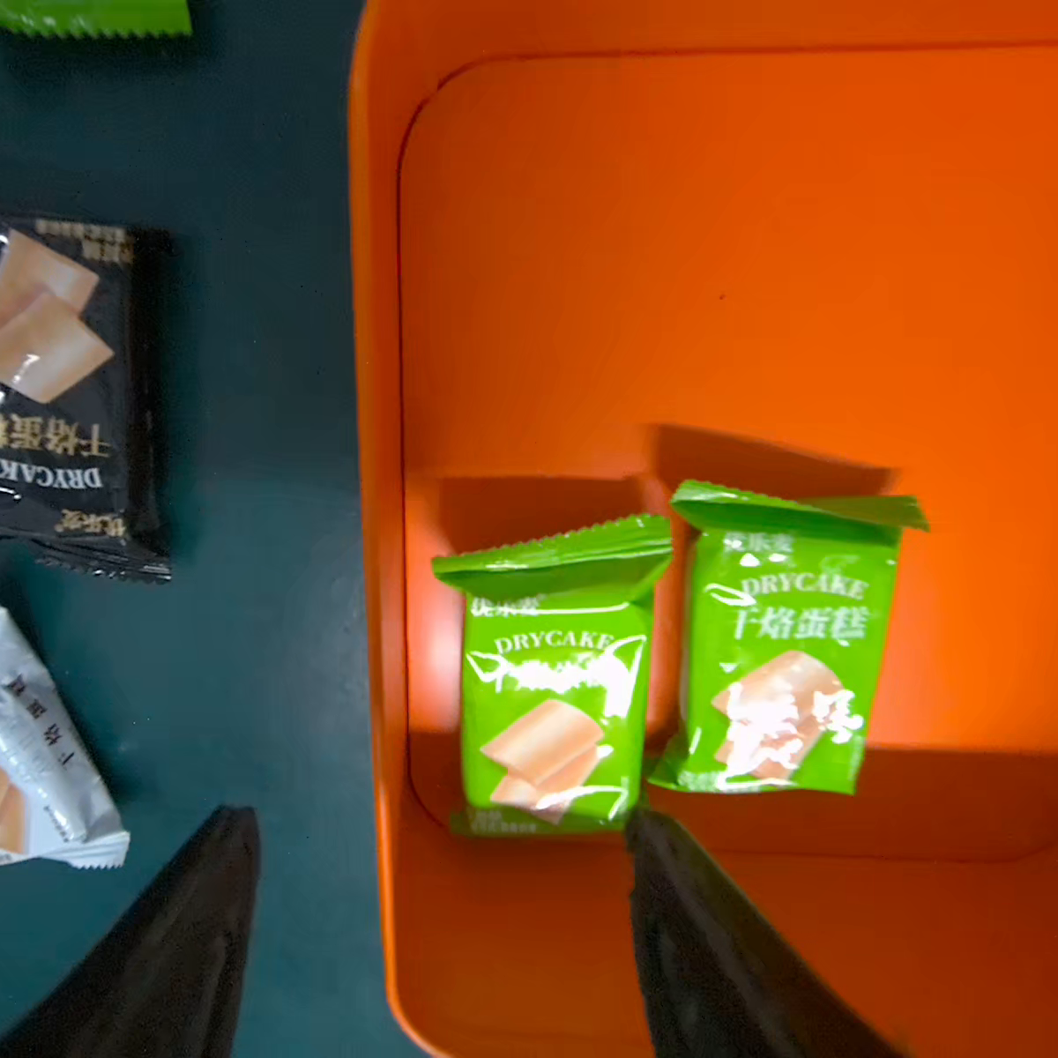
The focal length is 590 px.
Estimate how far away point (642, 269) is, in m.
0.127
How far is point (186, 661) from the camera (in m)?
0.164
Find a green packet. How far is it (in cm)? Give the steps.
Position in the image: (560, 611)
Endpoints: (550, 537), (574, 832)
Apparent size = sqrt((574 - 550)^2 + (832 - 537)^2) = 296 px
Real size: about 7.1 cm
Depth = focal length * real size / apparent size = 590 * 7.1 / 296 = 14.2 cm
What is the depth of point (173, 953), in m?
0.066
